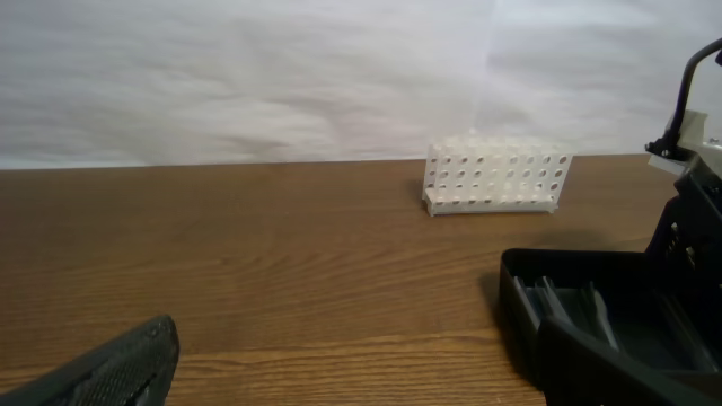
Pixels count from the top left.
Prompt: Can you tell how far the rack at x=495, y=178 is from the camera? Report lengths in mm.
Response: 479 mm

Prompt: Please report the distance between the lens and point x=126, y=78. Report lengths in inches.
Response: 21.6 in

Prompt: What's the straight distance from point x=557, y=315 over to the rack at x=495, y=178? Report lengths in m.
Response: 0.197 m

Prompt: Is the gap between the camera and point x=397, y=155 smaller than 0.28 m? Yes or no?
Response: no

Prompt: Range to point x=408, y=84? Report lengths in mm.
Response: 591 mm

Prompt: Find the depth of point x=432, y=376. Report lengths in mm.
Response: 283 mm

